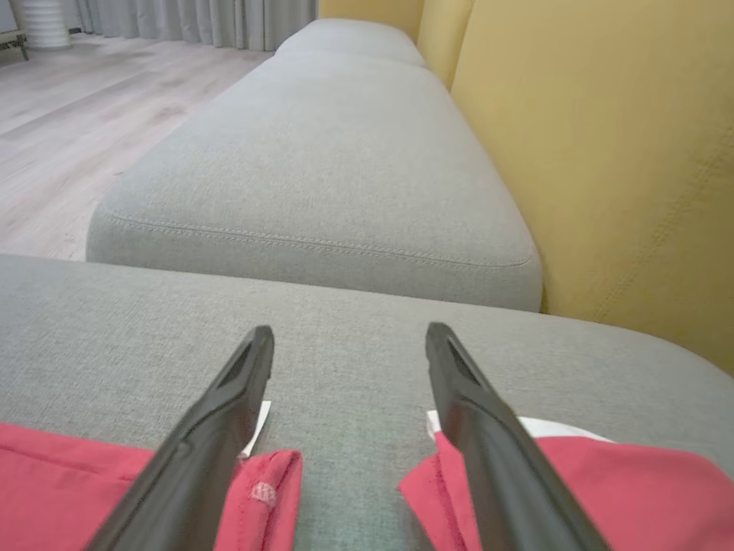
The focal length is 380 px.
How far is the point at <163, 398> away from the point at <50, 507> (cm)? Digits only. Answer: 6.6
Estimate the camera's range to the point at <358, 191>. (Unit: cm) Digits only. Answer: 46.4
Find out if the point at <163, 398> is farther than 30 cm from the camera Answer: No
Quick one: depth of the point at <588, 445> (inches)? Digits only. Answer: 6.2
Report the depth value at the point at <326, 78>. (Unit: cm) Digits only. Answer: 87.0
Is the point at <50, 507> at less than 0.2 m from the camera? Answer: Yes
